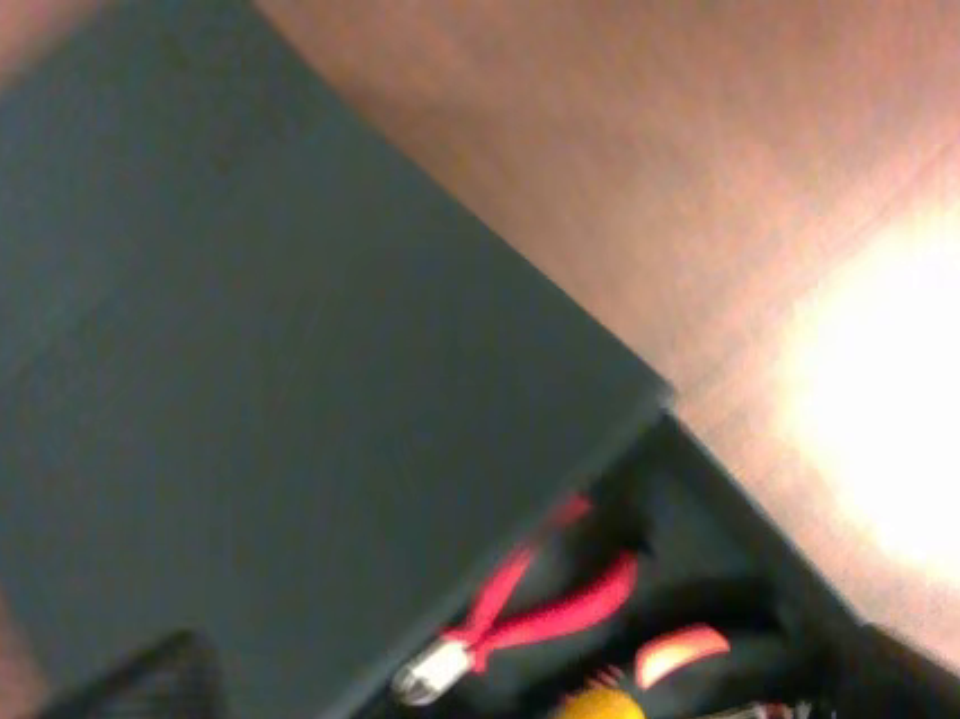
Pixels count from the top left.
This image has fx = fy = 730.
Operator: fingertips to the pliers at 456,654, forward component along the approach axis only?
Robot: 13.8 centimetres.
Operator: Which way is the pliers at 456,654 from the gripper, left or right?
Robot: Left.
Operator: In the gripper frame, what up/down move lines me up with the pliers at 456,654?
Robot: Down 13.4 centimetres.
